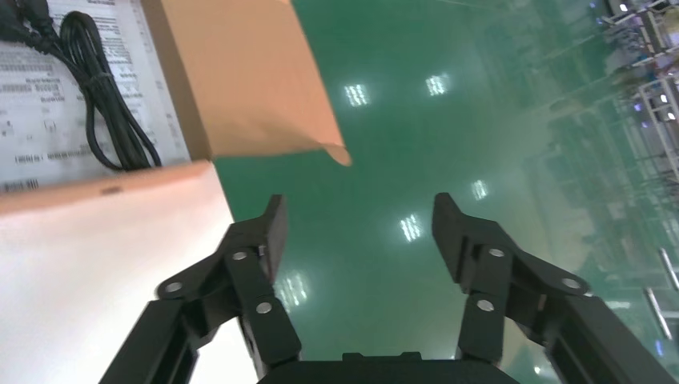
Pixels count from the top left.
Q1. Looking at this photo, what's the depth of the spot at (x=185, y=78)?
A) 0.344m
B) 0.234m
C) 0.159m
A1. A

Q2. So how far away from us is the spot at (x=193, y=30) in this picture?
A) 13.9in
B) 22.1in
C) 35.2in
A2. A

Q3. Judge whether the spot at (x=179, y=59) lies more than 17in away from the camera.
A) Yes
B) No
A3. B

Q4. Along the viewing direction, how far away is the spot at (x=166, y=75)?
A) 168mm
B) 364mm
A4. B

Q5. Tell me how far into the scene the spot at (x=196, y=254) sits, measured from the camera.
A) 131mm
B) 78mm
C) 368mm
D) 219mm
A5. C

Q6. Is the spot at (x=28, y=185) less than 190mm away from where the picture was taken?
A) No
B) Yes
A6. A

